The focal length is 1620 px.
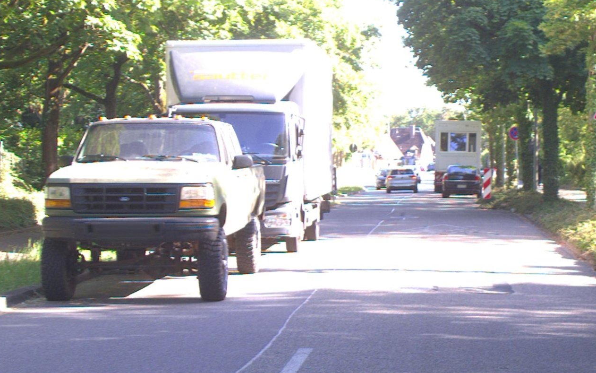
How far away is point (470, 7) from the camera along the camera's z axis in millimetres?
44959

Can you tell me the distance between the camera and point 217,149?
19838 mm

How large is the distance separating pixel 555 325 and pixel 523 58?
28.7 meters

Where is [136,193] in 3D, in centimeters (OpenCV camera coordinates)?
(-174, 7, 1745)

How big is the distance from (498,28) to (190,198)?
2952 centimetres

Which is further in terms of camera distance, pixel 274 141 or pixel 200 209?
pixel 274 141

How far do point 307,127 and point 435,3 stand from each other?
18.6 metres

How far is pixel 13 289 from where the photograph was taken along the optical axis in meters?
17.9

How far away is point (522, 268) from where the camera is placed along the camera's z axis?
77.1ft

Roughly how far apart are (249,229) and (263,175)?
1526 millimetres

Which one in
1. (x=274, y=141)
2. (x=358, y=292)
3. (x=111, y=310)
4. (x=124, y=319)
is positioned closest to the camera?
(x=124, y=319)

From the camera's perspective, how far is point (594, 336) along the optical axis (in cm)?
1486

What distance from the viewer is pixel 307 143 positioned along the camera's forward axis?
28.0 m

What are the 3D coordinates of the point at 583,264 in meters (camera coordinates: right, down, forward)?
(4.40, 1.18, 24.95)

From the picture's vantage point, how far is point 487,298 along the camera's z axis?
18.5 metres

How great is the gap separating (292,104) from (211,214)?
9488 millimetres

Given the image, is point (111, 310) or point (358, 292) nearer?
point (111, 310)

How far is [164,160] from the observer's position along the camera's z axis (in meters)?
18.7

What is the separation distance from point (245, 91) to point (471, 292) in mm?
8755

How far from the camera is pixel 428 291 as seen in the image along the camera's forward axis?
1912cm

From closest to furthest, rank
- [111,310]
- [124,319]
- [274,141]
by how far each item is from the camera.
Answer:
[124,319]
[111,310]
[274,141]

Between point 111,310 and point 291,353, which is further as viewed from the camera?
point 111,310

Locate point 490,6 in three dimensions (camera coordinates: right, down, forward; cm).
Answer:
(524, -484, 4408)
